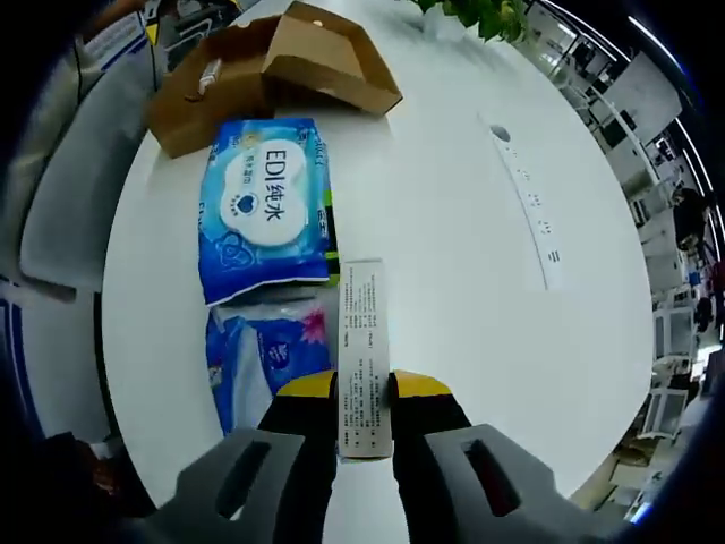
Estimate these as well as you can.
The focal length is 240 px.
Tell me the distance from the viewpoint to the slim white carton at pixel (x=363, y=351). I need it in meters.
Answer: 0.121 meters.
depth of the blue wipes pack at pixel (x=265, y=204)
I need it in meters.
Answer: 0.174 meters.
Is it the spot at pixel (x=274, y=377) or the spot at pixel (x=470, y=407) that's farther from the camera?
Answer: The spot at pixel (x=470, y=407).
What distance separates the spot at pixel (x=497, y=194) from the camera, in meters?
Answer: 0.257 meters.
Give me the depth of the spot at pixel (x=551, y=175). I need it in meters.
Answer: 0.292 meters.
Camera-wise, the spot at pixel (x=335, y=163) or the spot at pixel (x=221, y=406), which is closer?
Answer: The spot at pixel (x=221, y=406).
